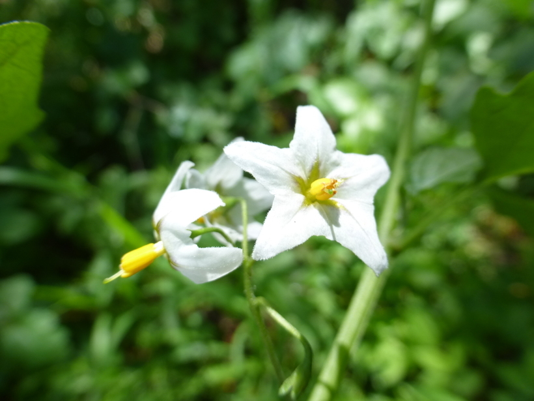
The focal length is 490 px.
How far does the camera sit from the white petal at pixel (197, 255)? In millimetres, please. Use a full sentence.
Along the camera's viewing axis, the white petal at pixel (197, 255) is 57 millimetres out.
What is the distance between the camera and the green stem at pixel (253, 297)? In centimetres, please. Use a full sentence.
The distance between the lens and the green stem at pixel (253, 297) is 5.8 centimetres.
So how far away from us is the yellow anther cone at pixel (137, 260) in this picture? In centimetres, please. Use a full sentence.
In camera coordinates, the yellow anther cone at pixel (137, 260) has a depth of 6.1 centimetres.
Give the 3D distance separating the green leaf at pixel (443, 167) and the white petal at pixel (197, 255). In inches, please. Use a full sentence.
The distance separating the green leaf at pixel (443, 167) and the white petal at pixel (197, 255) is roughly 1.9 inches.
